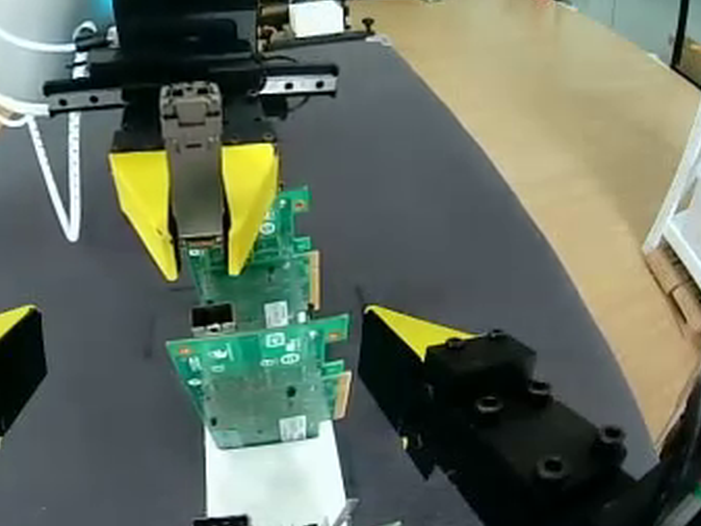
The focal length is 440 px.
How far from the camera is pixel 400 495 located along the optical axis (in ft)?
0.792

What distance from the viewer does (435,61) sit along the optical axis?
2358 mm

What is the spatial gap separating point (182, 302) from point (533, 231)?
1.033 feet

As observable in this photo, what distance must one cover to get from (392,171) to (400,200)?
4.7 cm

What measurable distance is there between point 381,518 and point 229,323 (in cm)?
17.1

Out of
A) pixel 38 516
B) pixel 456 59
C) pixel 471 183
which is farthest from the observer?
pixel 456 59

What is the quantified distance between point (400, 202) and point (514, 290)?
14.1 cm

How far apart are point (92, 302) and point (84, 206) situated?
0.144 m

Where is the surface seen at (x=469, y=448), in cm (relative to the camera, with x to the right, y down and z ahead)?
(2.3, 3.3, 7.2)

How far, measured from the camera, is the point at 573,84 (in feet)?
7.141

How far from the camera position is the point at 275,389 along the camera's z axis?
181 mm

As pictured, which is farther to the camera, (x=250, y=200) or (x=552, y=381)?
(x=552, y=381)

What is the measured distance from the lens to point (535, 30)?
2762 mm

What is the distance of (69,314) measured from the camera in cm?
31.4

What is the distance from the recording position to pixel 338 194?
16.78 inches

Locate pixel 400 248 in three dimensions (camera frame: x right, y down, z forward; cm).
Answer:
(4.3, -1.1, 37.8)

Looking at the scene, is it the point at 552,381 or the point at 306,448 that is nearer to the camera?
the point at 306,448

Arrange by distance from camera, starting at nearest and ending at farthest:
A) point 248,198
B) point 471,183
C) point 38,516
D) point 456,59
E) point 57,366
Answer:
point 248,198 < point 38,516 < point 57,366 < point 471,183 < point 456,59

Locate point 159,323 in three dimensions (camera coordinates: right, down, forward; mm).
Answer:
(-145, 52, 319)

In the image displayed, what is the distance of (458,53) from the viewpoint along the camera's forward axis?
2.449 meters

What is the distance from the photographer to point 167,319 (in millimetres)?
323

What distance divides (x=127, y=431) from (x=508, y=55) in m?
2.823

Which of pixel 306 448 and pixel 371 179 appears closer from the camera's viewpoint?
pixel 306 448
